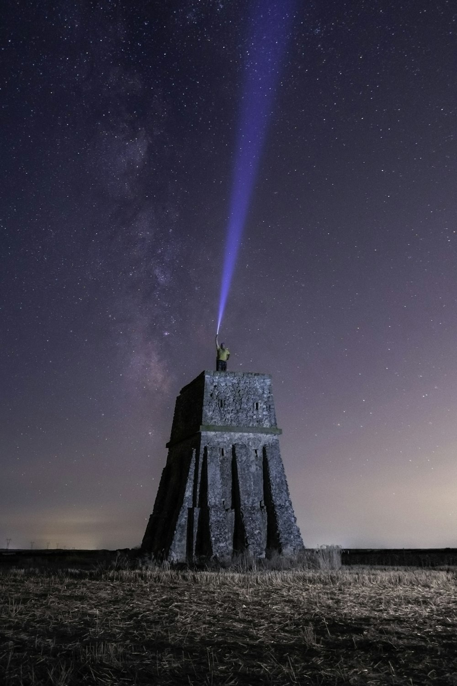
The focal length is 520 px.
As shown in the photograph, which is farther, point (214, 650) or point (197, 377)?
point (197, 377)

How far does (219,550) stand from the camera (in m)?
19.8

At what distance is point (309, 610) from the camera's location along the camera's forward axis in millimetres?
9078

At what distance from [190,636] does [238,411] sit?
15.9m

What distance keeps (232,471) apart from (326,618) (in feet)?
45.3

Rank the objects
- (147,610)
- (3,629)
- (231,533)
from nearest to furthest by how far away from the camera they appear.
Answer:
1. (3,629)
2. (147,610)
3. (231,533)

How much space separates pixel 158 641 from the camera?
6.97 meters

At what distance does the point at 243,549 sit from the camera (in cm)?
2011

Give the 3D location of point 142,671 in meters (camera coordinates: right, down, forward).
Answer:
(-0.93, 3.57, 5.66)

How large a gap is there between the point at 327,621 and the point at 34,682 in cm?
472

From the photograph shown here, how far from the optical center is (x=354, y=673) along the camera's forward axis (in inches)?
218

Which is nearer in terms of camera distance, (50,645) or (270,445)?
(50,645)

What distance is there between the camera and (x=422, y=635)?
7.09 meters

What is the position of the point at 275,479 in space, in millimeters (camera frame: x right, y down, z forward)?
(2017, 5799, 22172)

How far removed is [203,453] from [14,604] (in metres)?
12.7

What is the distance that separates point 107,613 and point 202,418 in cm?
1361

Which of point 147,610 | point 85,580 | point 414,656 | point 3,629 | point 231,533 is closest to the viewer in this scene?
point 414,656

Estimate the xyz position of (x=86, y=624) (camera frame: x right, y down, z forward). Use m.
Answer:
(-2.22, 4.40, 8.15)

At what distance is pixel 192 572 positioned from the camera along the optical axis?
1609cm

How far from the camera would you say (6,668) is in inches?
218

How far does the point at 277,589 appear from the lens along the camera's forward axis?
39.1ft

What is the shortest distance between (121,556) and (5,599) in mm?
13149
